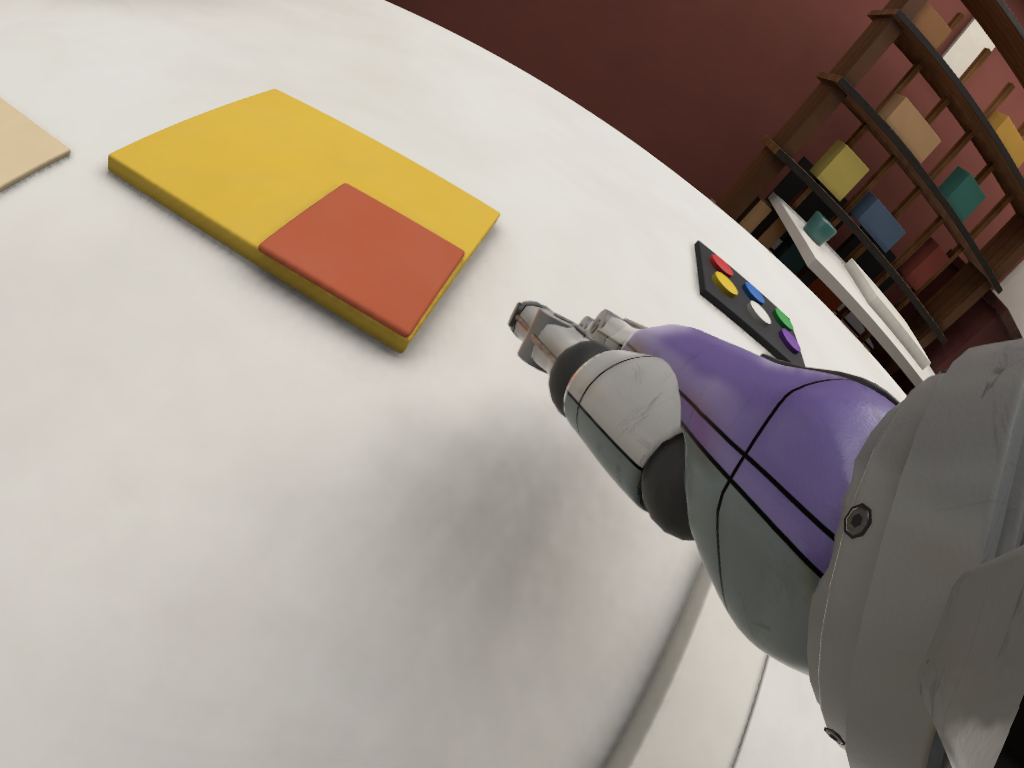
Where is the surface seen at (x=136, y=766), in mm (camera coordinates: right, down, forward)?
(-113, 115, 85)

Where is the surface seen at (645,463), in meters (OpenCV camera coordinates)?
(0.025, 0.015, 0.091)

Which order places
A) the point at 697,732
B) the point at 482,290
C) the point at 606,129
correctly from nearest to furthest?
1. the point at 697,732
2. the point at 482,290
3. the point at 606,129

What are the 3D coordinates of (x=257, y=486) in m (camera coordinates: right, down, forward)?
(-0.095, 0.038, 0.166)

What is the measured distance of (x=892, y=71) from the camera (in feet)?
5.55

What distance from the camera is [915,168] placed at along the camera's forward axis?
136.8 cm

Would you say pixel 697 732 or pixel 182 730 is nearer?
pixel 182 730

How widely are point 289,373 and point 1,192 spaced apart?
22.0 centimetres

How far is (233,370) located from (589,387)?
156 millimetres

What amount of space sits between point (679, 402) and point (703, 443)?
17mm

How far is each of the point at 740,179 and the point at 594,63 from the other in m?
1.06

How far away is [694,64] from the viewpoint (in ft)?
6.82

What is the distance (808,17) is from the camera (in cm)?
170.3

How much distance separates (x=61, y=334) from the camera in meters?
0.15

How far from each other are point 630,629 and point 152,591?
0.20 m

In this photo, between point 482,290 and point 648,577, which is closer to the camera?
point 648,577

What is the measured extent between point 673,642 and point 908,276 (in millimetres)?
2384

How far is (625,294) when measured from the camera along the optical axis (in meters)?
0.40

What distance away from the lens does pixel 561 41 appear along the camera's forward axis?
2191 millimetres

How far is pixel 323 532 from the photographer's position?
0.17 m

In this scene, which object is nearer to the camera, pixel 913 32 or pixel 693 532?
pixel 693 532

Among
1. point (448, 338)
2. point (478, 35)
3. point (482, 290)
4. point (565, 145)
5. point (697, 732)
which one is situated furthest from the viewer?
point (478, 35)

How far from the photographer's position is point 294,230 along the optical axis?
0.23m
